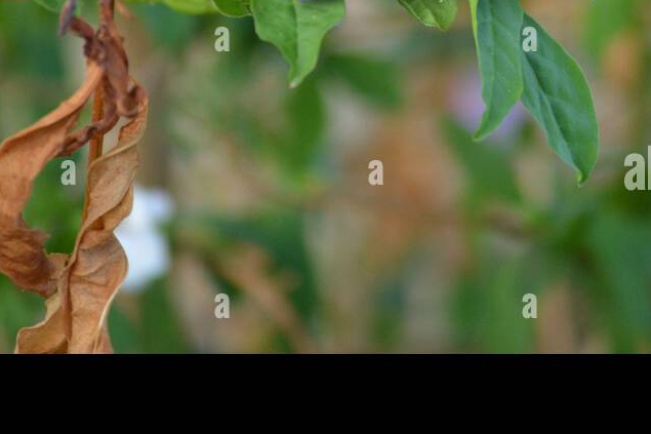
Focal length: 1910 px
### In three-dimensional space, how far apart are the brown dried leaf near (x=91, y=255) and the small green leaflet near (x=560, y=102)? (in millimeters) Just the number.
114

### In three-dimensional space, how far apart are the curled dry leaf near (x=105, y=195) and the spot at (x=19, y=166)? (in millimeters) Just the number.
20

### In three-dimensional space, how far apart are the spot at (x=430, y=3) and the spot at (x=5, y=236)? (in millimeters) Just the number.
111

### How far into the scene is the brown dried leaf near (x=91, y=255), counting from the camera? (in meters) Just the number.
0.444

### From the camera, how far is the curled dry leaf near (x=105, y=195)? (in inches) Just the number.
17.1

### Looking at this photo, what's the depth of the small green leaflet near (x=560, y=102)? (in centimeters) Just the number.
43.3

